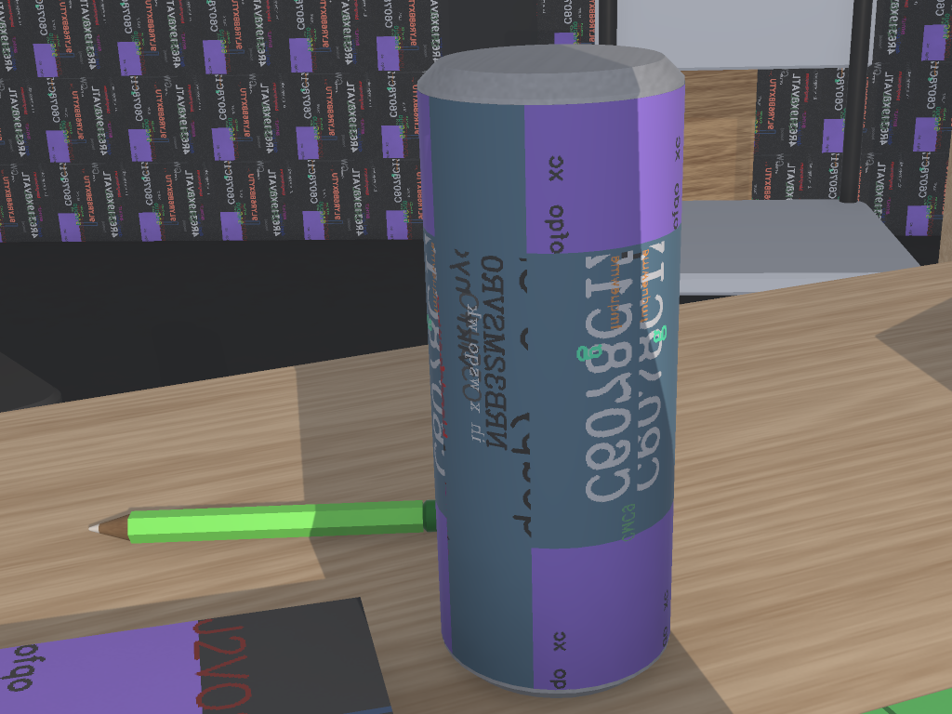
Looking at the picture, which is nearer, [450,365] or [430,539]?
[450,365]

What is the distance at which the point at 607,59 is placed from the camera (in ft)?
0.802

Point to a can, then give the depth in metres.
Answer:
(553, 357), 0.244 metres

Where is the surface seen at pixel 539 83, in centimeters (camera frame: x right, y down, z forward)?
(1.1, -4.9, 22.9)

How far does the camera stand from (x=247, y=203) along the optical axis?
11.960 feet

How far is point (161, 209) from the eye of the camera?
12.054ft

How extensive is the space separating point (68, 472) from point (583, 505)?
0.660 feet

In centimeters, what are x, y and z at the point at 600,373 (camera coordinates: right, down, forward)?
(2.4, 0.3, 24.6)

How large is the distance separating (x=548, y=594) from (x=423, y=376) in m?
0.206

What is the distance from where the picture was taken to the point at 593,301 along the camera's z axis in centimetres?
24.1

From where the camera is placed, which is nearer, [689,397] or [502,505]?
[502,505]

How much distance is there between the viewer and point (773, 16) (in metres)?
1.914

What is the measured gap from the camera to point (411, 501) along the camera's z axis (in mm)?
348

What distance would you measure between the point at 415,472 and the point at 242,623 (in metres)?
0.117

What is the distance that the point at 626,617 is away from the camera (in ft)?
0.881

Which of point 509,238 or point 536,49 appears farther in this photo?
point 536,49

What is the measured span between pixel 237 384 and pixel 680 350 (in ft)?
0.542

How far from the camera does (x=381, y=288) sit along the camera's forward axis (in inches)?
125.93
